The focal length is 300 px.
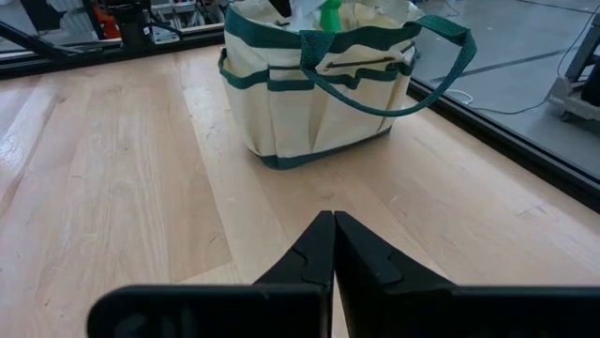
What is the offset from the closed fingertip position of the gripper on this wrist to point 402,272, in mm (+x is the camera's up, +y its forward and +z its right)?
(-2, -48, 10)

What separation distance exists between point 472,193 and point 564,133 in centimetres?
211.1

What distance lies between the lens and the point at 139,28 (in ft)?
1.969

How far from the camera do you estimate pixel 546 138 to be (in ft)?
5.867

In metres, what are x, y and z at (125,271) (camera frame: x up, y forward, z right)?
(-0.078, 0.233, -0.136)

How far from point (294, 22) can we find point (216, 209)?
187 mm

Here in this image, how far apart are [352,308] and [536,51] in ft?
12.472

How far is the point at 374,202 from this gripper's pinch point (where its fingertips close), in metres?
0.180

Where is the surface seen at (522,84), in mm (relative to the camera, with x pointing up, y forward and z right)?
(686, 2372, 1754)

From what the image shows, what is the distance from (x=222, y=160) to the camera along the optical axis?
0.338 m

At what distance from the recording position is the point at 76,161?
1.143 feet

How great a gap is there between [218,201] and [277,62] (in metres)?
0.138

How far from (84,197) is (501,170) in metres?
0.421

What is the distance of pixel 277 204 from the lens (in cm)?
28.3

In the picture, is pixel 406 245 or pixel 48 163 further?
pixel 48 163

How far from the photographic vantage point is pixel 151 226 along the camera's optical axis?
0.267m

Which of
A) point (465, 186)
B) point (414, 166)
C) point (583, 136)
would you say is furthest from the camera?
point (583, 136)

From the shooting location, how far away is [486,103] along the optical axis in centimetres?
215.0

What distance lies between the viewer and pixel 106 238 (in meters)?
0.259

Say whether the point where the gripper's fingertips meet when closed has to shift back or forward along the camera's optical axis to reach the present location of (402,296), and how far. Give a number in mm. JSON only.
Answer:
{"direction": "back", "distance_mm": 61}

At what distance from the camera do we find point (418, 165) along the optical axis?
31.8cm

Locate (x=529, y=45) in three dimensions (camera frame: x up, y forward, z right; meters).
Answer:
(1.258, 3.014, 2.295)

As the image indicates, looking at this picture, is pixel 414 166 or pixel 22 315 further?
pixel 414 166

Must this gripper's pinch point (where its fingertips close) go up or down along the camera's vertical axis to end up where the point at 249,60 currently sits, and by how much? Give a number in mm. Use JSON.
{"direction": "up", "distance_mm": 107}

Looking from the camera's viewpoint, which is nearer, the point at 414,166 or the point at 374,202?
the point at 374,202

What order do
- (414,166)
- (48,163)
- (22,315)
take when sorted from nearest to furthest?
1. (22,315)
2. (414,166)
3. (48,163)

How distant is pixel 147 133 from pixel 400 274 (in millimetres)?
399
